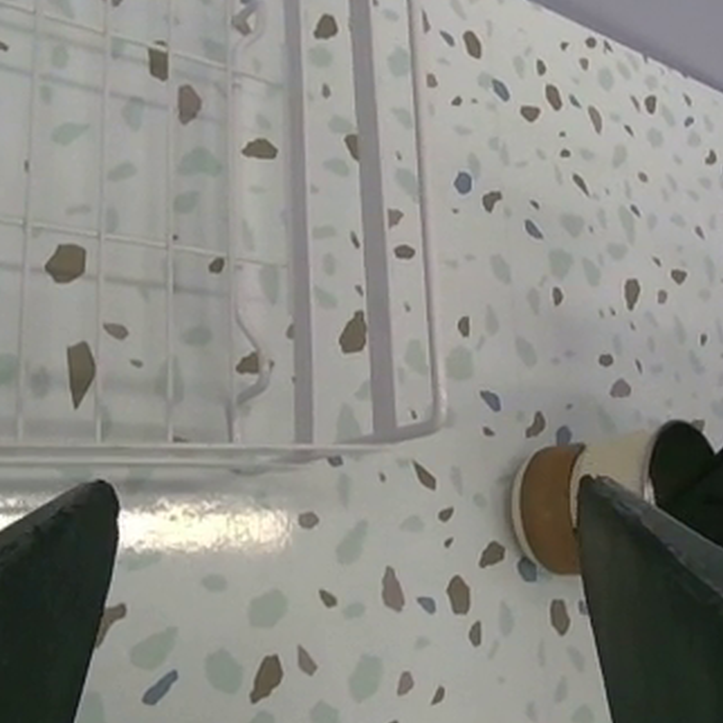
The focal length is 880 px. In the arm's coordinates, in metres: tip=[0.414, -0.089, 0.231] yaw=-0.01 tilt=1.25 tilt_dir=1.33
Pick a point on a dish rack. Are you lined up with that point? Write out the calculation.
Dish rack: at (46, 135)
Where the gripper would land, going straight down: (22, 573)
Offset right in the image ≈ -0.016 m, ignoring height (the point only appears right of the landing spot because of the viewpoint)
Offset up in the image ≈ 0.175 m
Image right, in the arm's axes = (cos(yaw), sin(yaw)) = (cos(-0.01), sin(-0.01)) = (1.000, -0.010)
Image up, in the arm's axes = (-sin(yaw), cos(yaw)) = (0.010, 1.000)
Move = offset right × image right + offset up × image up = -0.016 × (1.000, -0.010) + 0.175 × (0.010, 1.000) = (-0.014, 0.175) m
Target = tip + move = (0.414, -0.089) + (-0.014, 0.175) = (0.400, 0.086) m
Distance to move = √((-0.014)² + 0.175²) = 0.176 m
Lined up (within 0.02 m)? 0.176 ≥ 0.02, so no
